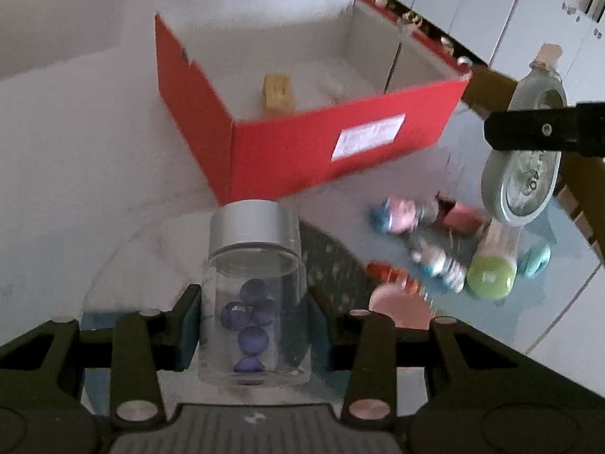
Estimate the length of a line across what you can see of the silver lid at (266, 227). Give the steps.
Actual size ~ 3.3 cm
Edges: (210, 228), (298, 227)
Size in the image = sqrt((298 - 210)**2 + (228 - 227)**2) = 88 px
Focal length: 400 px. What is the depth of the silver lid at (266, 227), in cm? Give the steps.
Depth = focal length * actual size / size in the image = 400 * 3.3 / 88 = 15.0 cm
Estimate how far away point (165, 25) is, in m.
0.37
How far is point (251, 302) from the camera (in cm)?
12.6
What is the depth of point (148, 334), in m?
0.09
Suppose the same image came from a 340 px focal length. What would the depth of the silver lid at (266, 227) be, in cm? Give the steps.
Depth = focal length * actual size / size in the image = 340 * 3.3 / 88 = 12.8 cm
